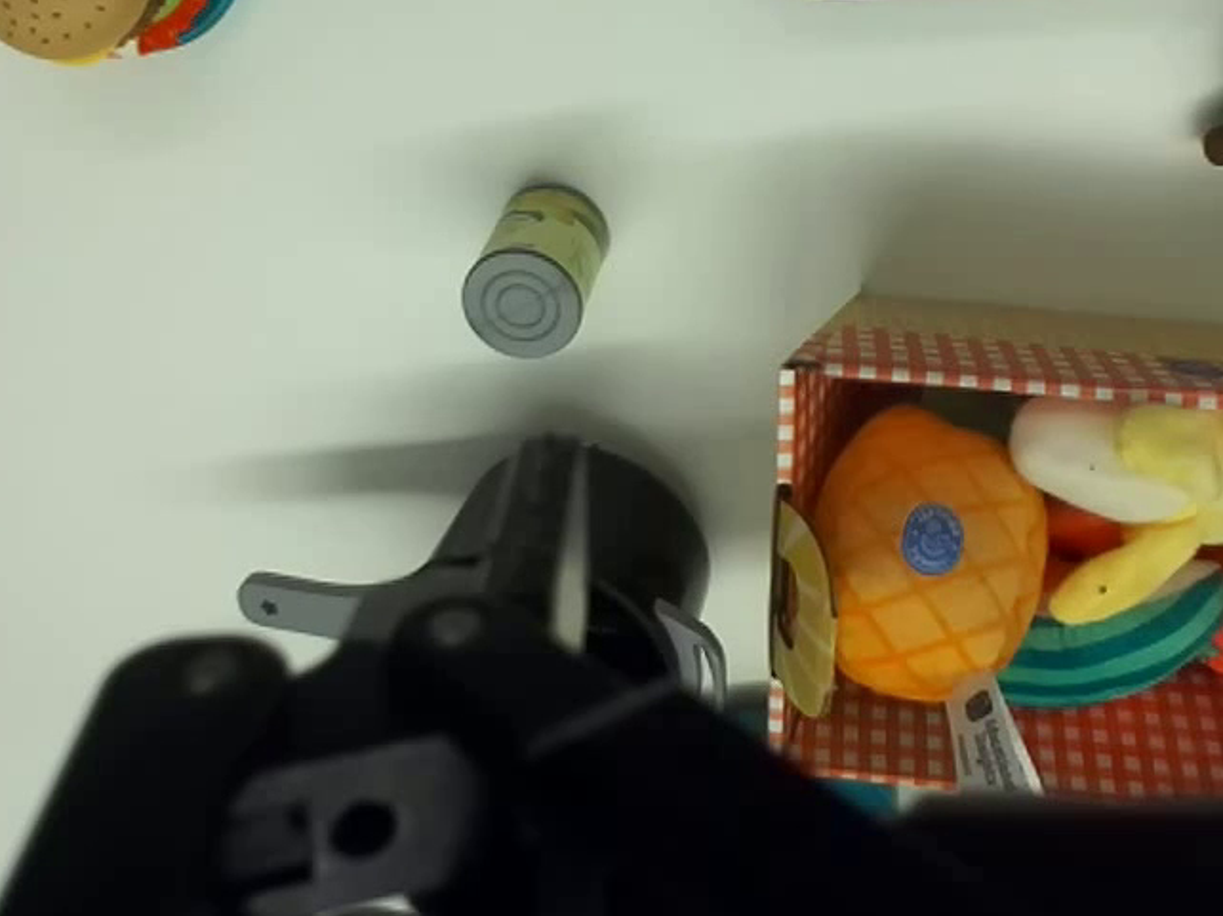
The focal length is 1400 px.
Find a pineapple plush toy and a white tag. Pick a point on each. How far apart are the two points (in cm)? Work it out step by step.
Pineapple plush toy: at (928, 515), depth ≈ 45.4 cm
White tag: at (978, 747), depth ≈ 43.4 cm
Difference in the image plane ≈ 7.0 cm
Depth difference = 45.4 − 43.4 = 2.0 cm
Straight-line distance = √(difference in the image plane² + depth difference²) = √(7.0² + 2.0²) = 7.3 cm
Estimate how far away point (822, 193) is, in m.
0.523
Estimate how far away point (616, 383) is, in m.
0.569
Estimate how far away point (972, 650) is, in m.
0.447
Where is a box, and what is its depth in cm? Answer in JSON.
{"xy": [1189, 737], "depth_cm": 54.1}
